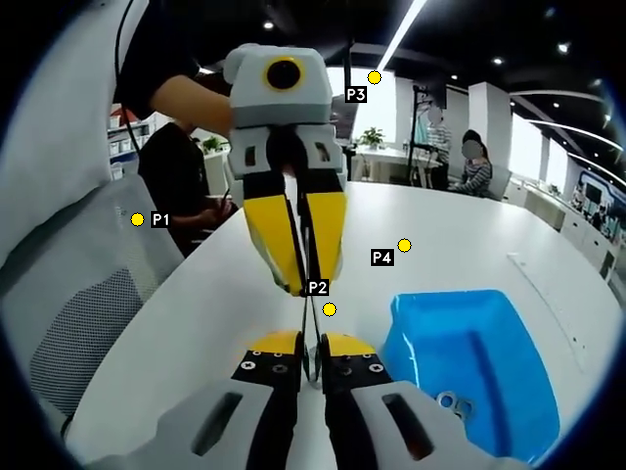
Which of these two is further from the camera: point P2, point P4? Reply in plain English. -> Farther: point P4
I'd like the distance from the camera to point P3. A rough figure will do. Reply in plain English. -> Depth: 3180 millimeters.
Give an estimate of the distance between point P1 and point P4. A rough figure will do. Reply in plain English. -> approx 412 millimeters
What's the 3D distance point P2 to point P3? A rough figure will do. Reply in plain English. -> Straight line: 4693 millimeters.
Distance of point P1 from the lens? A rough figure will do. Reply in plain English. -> I'd say 215 millimeters.
